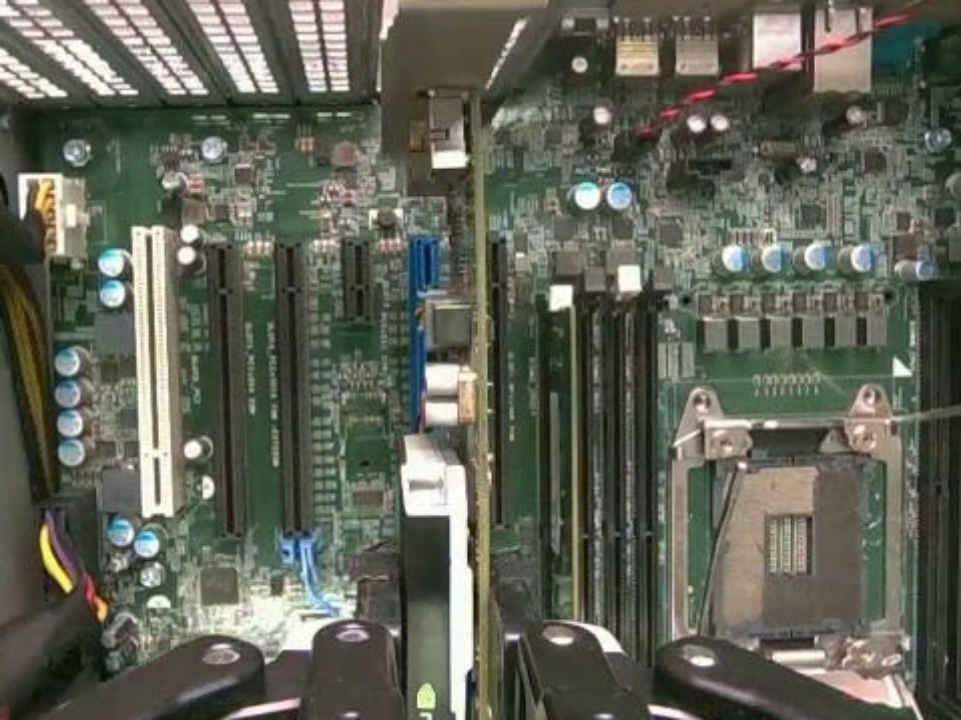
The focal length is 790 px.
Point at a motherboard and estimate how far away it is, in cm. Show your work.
Pixel: (719, 273)
Endpoints: (60, 352), (942, 356)
Size in the image = √((942 - 60)² + (356 - 352)²) = 882 px
Real size ≈ 27.4 cm
Depth = focal length × real size / size in the image = 790 × 27.4 / 882 = 24.5 cm
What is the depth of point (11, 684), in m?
0.181
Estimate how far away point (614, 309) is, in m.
0.239
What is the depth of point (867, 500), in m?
0.254
